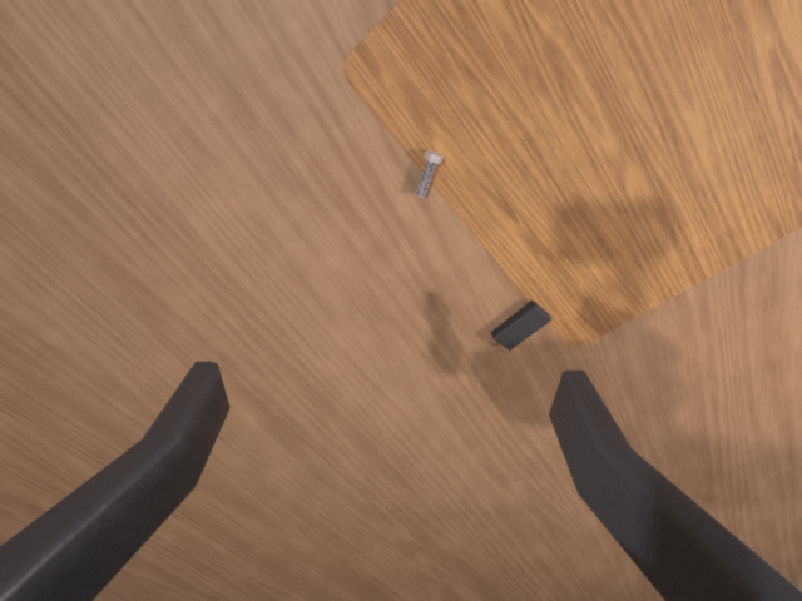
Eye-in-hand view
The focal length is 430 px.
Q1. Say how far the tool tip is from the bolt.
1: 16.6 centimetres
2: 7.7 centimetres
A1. 1: 16.6 centimetres

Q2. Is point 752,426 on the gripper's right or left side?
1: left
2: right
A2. 2: right

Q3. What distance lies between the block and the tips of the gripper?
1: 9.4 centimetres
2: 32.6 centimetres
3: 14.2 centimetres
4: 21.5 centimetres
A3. 4: 21.5 centimetres

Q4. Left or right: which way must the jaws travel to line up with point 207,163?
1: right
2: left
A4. 2: left

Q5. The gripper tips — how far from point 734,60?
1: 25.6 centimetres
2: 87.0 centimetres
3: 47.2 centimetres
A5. 1: 25.6 centimetres

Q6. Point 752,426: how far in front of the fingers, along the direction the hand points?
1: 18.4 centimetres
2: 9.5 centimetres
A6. 1: 18.4 centimetres

